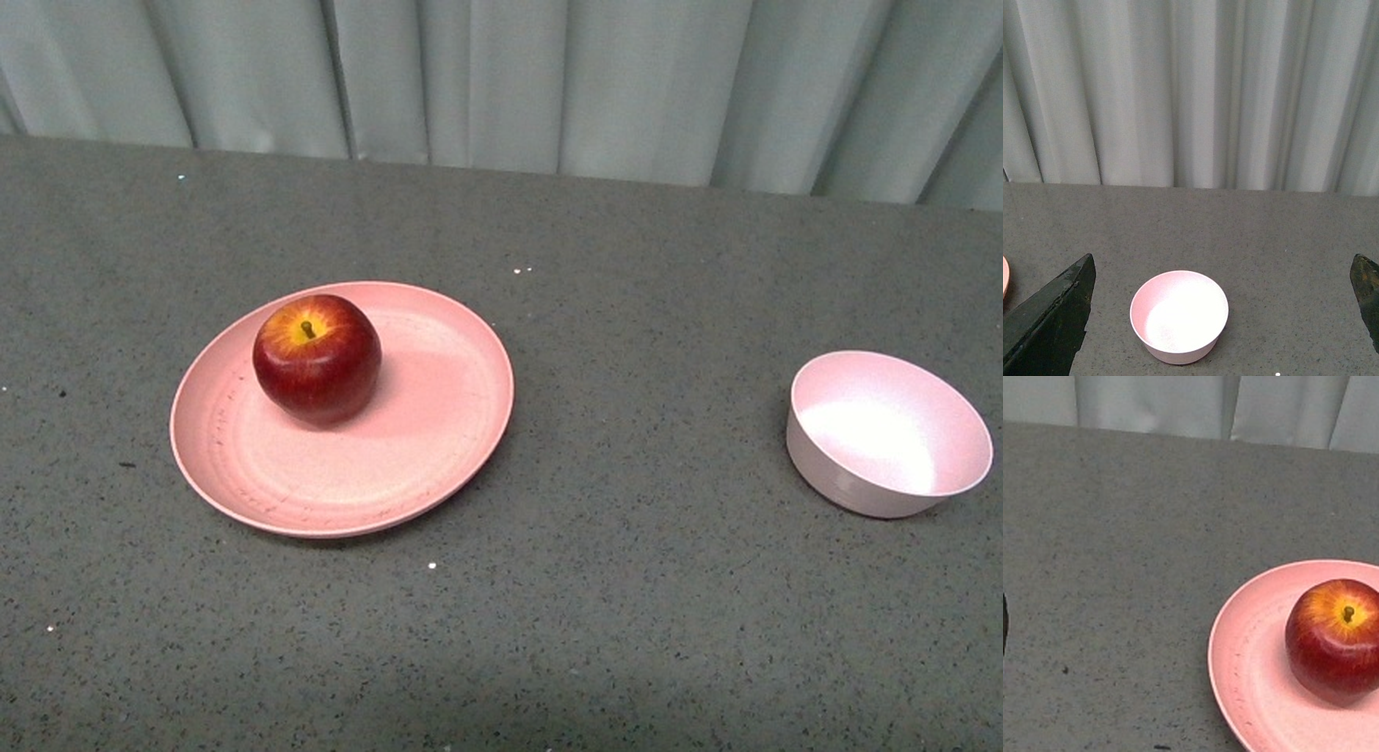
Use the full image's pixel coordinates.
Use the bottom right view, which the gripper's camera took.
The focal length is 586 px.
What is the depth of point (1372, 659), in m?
0.381
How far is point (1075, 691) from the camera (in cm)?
42.1
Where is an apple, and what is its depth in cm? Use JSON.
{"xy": [1341, 640], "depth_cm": 38.5}
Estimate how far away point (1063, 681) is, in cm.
42.8
